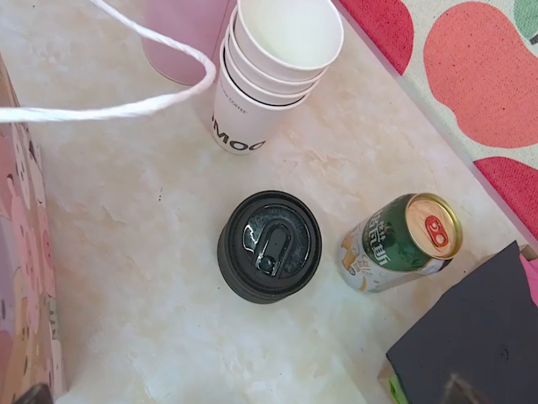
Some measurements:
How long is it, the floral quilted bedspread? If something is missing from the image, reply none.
none

Longest visible extent of the green-and-gold can? If something is missing from the image, reply none.
11.4cm

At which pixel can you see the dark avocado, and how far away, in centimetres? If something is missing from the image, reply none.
none

